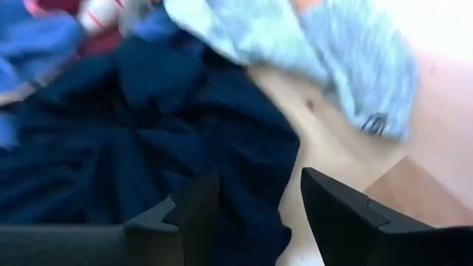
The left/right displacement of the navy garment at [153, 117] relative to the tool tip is 5.5 centimetres left.
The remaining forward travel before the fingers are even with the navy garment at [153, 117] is 2.4 centimetres.
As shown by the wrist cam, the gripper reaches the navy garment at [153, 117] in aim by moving up.
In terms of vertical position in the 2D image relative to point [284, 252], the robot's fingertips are further up.
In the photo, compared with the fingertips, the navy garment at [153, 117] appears higher.
